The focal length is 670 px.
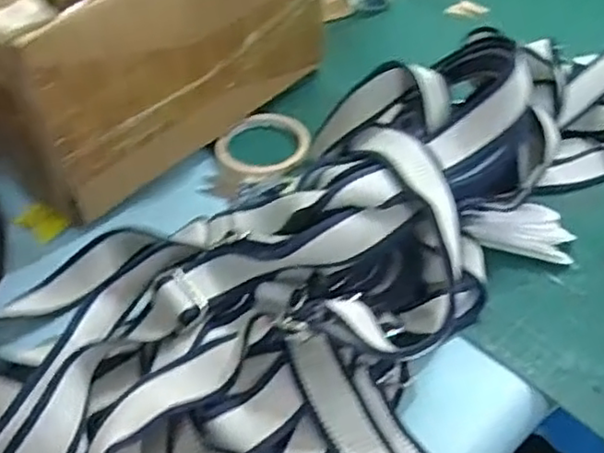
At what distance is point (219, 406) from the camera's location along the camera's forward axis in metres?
0.441

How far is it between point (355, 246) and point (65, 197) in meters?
0.258

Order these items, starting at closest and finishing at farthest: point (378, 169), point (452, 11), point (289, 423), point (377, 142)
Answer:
point (289, 423), point (378, 169), point (377, 142), point (452, 11)

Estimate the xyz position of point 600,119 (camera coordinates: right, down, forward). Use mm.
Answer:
(289, -104, 644)

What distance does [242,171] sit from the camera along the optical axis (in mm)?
647

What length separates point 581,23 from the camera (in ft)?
3.644

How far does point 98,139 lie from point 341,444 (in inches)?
12.58

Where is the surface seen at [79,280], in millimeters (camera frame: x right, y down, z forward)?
(-179, 43, 536)

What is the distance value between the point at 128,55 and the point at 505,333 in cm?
36.9

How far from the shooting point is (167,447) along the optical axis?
0.424 m

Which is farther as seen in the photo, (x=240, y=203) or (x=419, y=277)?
(x=240, y=203)

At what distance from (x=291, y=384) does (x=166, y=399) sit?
8.5 centimetres

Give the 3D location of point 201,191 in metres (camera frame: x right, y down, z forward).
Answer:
(-0.095, -0.034, 0.630)

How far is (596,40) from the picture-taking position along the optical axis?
1110 millimetres

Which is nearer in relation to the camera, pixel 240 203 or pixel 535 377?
pixel 535 377

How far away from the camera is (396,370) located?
1.544ft

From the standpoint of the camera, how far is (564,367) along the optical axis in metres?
0.486

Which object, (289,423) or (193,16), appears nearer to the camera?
(289,423)

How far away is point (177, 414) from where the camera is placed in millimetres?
429

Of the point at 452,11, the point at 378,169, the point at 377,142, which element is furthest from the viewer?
the point at 452,11

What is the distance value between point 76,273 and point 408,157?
28.0 centimetres

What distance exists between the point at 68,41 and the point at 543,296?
414 mm

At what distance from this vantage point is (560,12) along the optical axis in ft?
3.675
